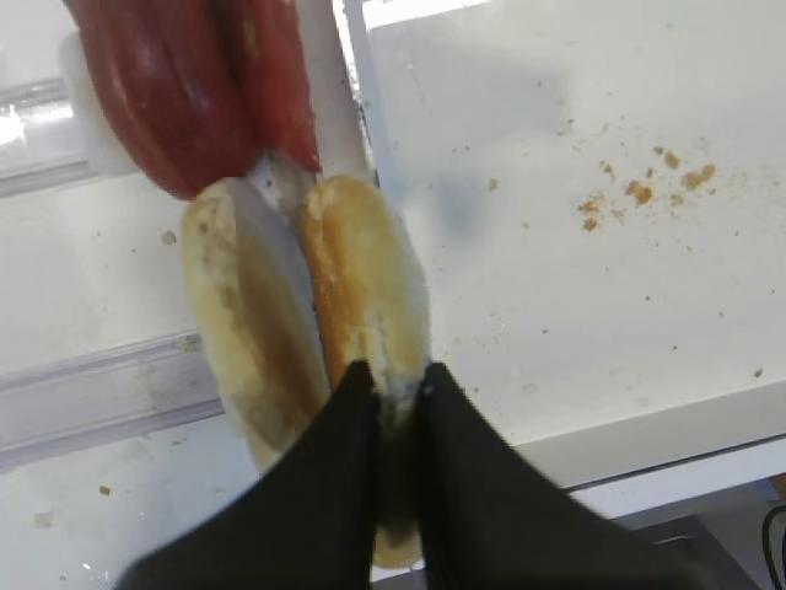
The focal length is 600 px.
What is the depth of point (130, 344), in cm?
23.7
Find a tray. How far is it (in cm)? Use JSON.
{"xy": [640, 425], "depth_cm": 26.0}
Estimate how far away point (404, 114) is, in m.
0.224
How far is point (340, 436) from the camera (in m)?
0.087
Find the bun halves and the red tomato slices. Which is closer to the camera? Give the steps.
Bun halves: pixel (365, 280), depth ≈ 10.7 cm
Red tomato slices: pixel (184, 87), depth ≈ 16.6 cm
Compare the depths: 10.7 < 16.6
Answer: bun halves
